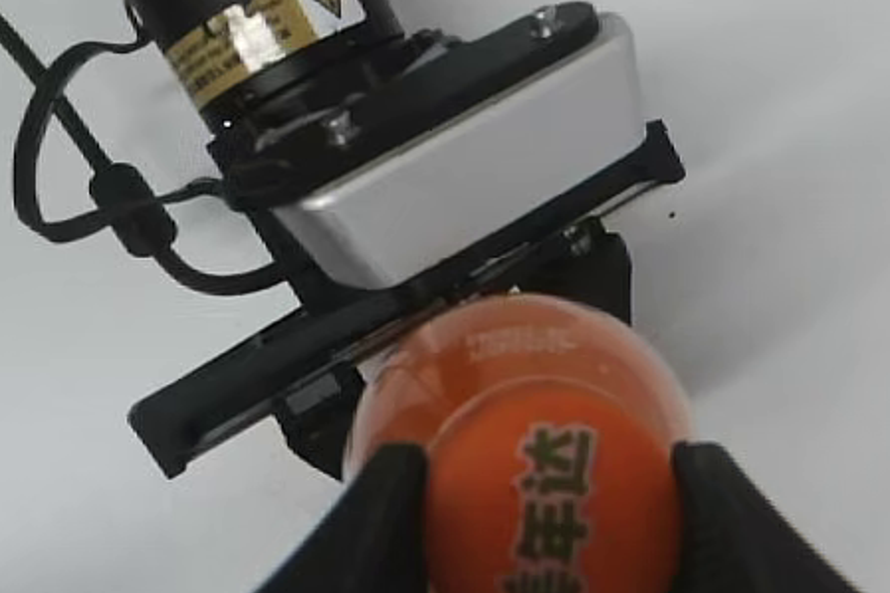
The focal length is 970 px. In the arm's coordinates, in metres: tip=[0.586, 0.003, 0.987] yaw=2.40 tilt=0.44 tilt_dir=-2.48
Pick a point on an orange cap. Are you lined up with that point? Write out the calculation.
Orange cap: at (554, 514)
Where the gripper would land: (554, 526)
Error right in the picture ≈ -0.002 m
Error up in the picture ≈ 0.004 m
Picture right, in the arm's axes = (cos(yaw), sin(yaw)) = (cos(2.40), sin(2.40)) = (-0.737, 0.675)
Picture up, in the arm's axes = (-sin(yaw), cos(yaw)) = (-0.675, -0.737)
Move = error right * picture right + error up * picture up = -0.002 * (-0.737, 0.675) + 0.004 * (-0.675, -0.737) = (-0.001, -0.004) m
Goal = tip + move = (0.586, 0.003) + (-0.001, -0.004) = (0.585, -0.001) m
Length of the move = sqrt((-0.001)^2 + (-0.004)^2) = 0.004 m
Lined up (within 0.02 m)? 0.004 < 0.02, so yes
